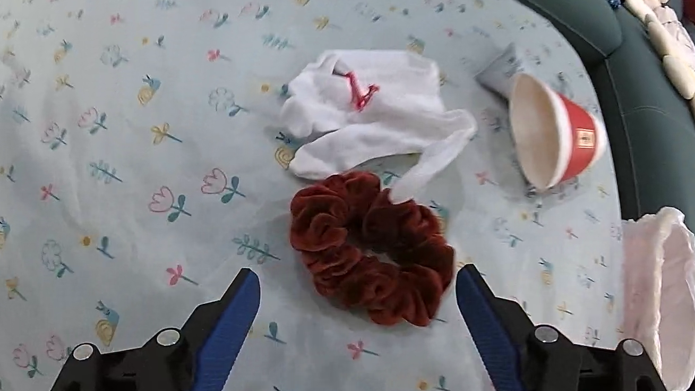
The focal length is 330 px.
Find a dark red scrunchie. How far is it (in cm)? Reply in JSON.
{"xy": [347, 207], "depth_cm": 15.0}
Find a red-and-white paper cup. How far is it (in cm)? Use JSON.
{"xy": [559, 137], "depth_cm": 18.9}
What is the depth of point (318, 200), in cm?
14.8
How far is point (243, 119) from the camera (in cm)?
17.7
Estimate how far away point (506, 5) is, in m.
0.318
